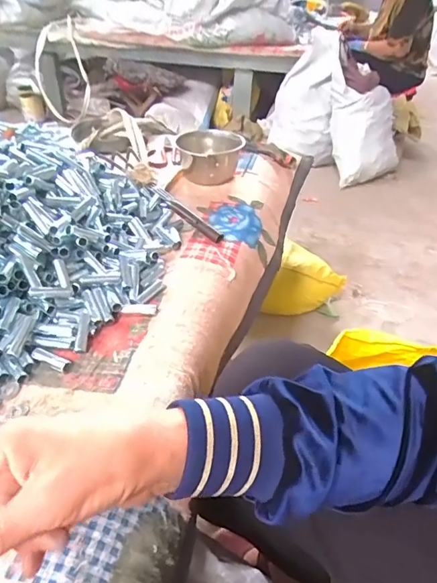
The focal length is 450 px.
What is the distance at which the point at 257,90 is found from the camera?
2.310 meters

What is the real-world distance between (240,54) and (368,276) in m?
1.348

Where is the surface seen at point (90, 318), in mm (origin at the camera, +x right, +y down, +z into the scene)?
(-134, 29, 479)

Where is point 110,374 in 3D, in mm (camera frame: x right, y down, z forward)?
(-102, 79, 433)

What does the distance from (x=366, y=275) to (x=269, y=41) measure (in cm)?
137.7

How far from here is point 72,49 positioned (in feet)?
7.898

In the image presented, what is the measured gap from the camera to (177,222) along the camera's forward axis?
0.667m

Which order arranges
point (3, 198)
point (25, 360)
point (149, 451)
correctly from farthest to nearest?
point (3, 198) > point (25, 360) > point (149, 451)

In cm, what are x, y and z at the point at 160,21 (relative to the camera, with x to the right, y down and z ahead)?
(-30.9, -144.0, 242.6)

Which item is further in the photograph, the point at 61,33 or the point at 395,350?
the point at 61,33

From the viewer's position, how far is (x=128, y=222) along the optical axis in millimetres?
621

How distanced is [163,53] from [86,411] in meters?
2.435

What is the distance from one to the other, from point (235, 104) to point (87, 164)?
172.7 centimetres

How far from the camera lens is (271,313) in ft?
4.423

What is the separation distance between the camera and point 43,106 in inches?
98.52

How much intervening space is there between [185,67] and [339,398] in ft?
8.214

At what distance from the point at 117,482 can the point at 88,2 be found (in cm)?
284.6

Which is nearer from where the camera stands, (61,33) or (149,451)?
(149,451)

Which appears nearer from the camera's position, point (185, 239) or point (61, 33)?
point (185, 239)

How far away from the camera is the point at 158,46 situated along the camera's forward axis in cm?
239.3

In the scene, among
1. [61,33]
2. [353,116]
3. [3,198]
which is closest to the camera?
[3,198]

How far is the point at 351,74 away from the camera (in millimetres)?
2084

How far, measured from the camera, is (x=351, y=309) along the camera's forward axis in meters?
1.413
